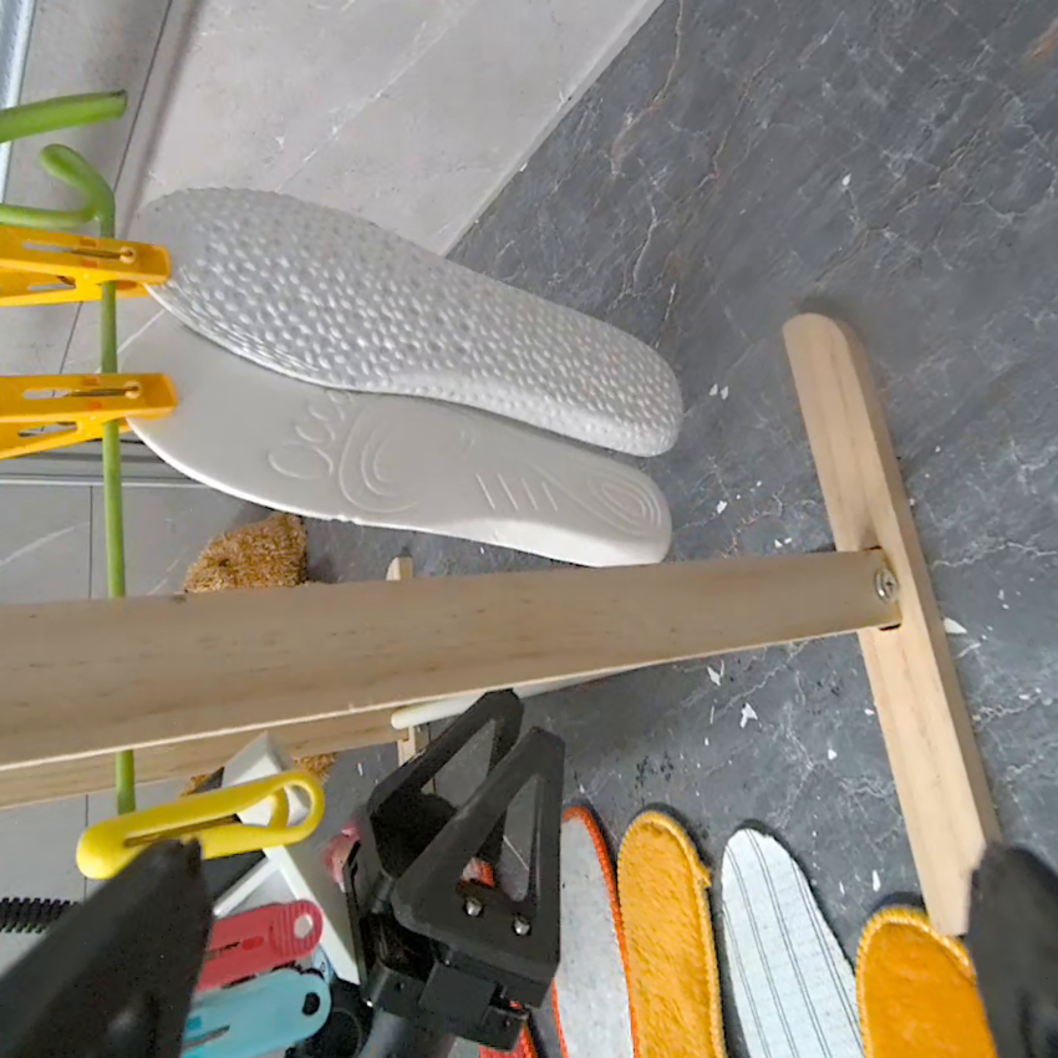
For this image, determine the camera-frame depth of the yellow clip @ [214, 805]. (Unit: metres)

0.218 m.

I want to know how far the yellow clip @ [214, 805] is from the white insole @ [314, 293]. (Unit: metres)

0.164 m.

